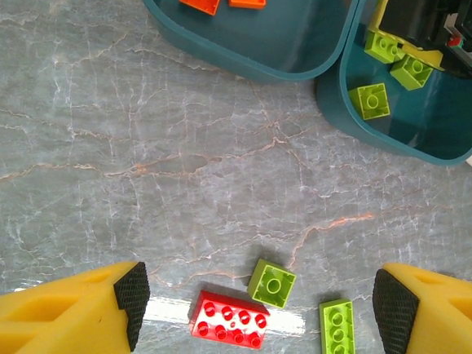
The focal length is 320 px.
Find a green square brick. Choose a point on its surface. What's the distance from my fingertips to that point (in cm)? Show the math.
Where the fingertips would meet: at (260, 277), depth ≈ 9.4 cm
Green square brick: at (271, 285), depth ≈ 28.6 cm
Ahead = object depth - fingertip depth = 28.6 - 9.4 = 19.2 cm
Right of the fingertips ≈ 1.1 cm
Down from the fingertips ≈ 7.8 cm
Distance = sqrt(ahead^2 + right^2 + down^2) = sqrt(19.2^2 + 1.1^2 + 7.8^2) = 20.8 cm
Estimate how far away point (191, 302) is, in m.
0.280
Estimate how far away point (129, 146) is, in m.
0.265
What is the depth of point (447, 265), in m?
0.370
